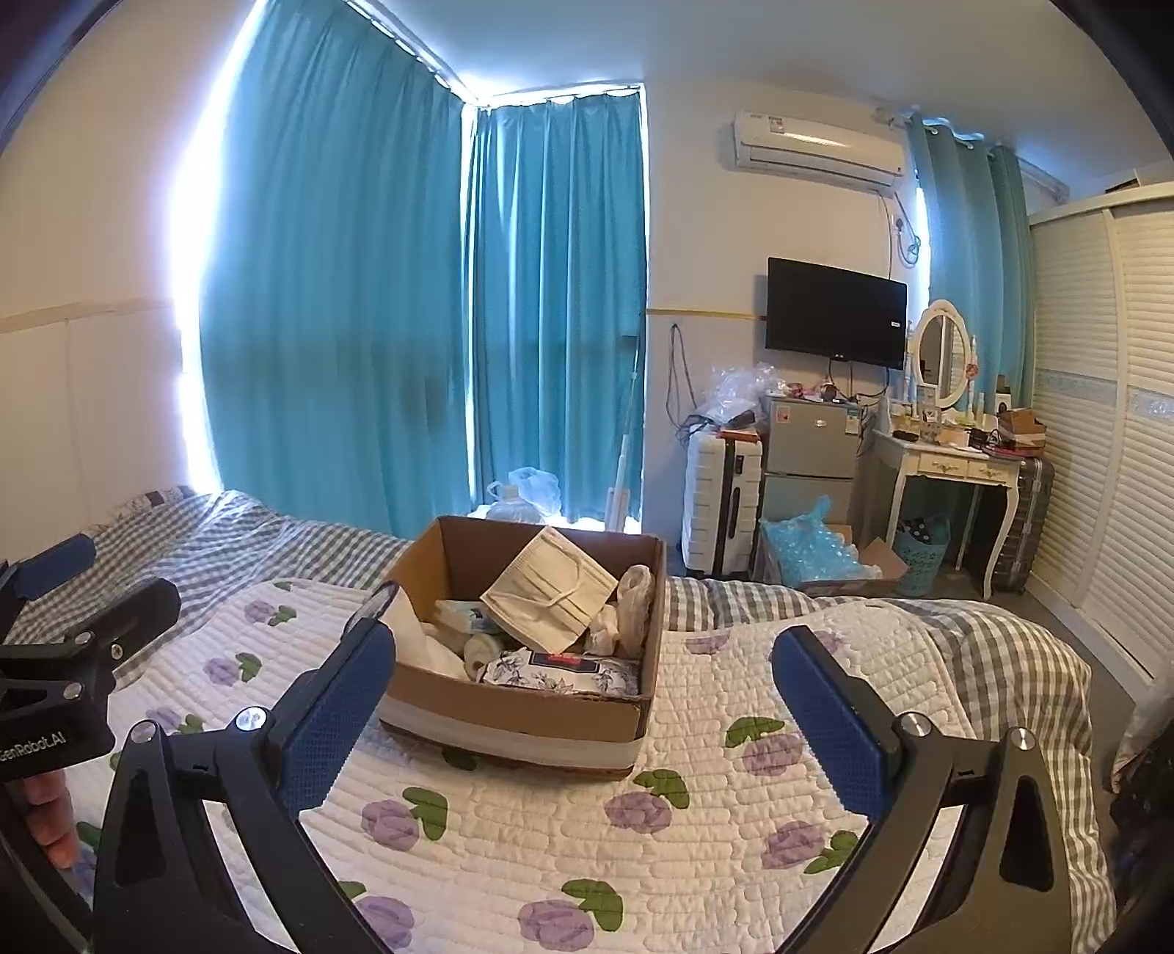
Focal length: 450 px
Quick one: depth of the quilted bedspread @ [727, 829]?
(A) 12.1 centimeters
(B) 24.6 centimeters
(B)
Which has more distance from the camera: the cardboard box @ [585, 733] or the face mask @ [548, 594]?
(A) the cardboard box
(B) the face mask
(B)
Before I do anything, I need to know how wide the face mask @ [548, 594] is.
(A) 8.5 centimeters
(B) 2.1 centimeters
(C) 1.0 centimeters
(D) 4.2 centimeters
(A)
